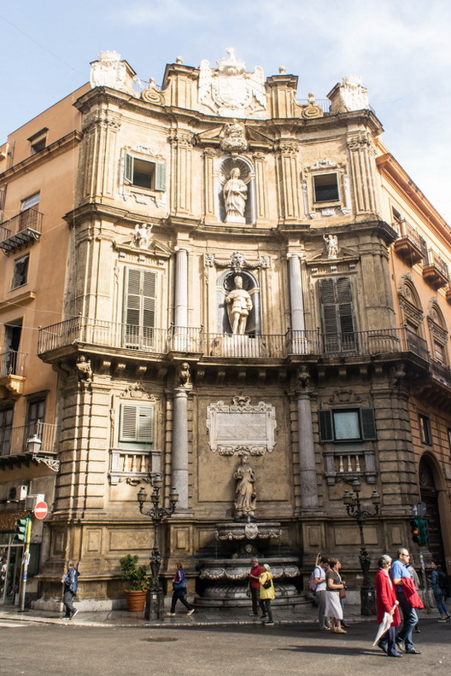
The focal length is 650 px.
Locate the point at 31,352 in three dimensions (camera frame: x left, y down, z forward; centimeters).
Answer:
(708, 54, 2387)

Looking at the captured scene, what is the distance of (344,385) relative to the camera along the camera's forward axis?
23384mm

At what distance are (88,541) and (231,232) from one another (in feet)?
40.4

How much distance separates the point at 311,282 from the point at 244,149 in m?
6.17

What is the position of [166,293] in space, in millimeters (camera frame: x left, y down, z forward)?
(2196, -1662, 24163)

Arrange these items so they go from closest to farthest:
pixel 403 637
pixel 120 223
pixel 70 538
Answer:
1. pixel 403 637
2. pixel 70 538
3. pixel 120 223

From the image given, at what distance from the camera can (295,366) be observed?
22.9 meters

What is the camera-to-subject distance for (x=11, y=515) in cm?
2241

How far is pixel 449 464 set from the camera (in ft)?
90.6

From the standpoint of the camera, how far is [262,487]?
22.4 meters

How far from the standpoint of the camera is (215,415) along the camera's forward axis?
22936mm

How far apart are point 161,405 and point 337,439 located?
245 inches

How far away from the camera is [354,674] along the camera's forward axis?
9035mm

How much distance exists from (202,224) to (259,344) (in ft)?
16.7

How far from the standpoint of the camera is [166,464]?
21981mm

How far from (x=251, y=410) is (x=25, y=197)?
44.2 feet

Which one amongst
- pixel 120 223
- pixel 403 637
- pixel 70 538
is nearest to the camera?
pixel 403 637

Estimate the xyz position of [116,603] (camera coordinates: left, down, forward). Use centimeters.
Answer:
(321, 784, 1934)

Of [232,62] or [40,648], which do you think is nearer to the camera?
[40,648]

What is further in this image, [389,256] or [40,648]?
[389,256]

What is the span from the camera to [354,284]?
24797 mm

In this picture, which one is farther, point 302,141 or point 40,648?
point 302,141

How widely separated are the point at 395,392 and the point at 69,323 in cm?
1165
